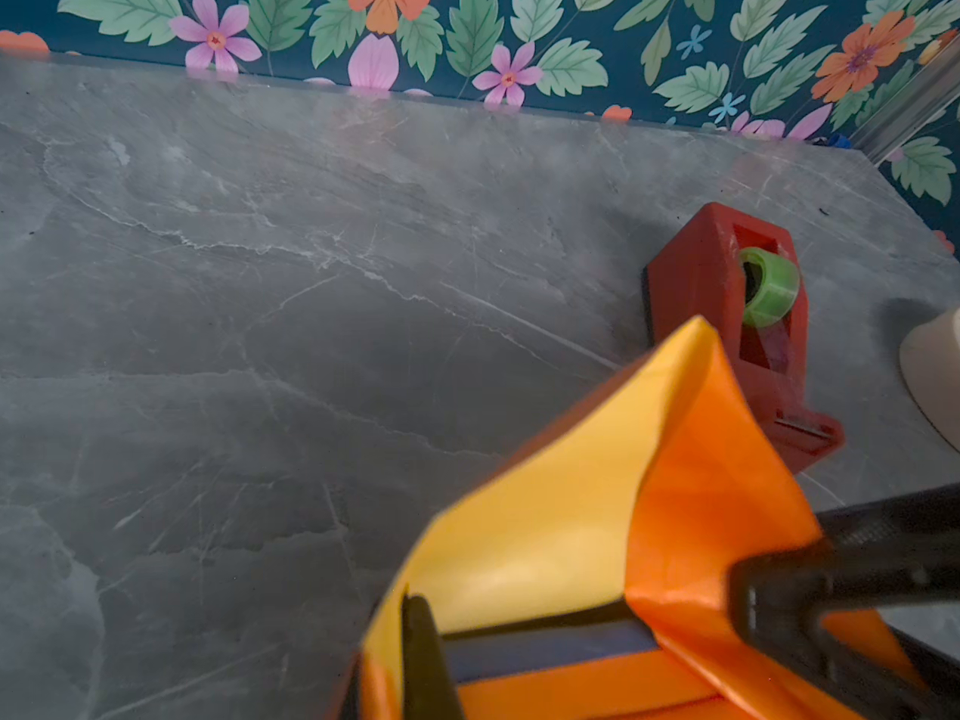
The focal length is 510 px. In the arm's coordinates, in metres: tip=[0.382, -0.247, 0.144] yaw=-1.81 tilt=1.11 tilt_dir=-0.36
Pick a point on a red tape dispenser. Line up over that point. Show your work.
Red tape dispenser: at (722, 288)
Spot straight below the gripper: (319, 686)
Gap right in the picture ≈ 0.203 m
Gap up in the picture ≈ 0.173 m
Picture right, in the arm's axes = (cos(yaw), sin(yaw)) = (cos(-1.81), sin(-1.81)) = (-0.237, -0.972)
Picture up, in the arm's axes = (-sin(yaw), cos(yaw)) = (0.972, -0.237)
Move = gap right * picture right + gap up * picture up = 0.203 * (-0.237, -0.972) + 0.173 * (0.972, -0.237) = (0.120, -0.238) m
New position = tip + move = (0.382, -0.247) + (0.120, -0.238) = (0.502, -0.485) m
Distance to move = sqrt(0.120^2 + (-0.238)^2) = 0.267 m
Lined up to begin with (within 0.02 m)? 0.267 >= 0.02, so no
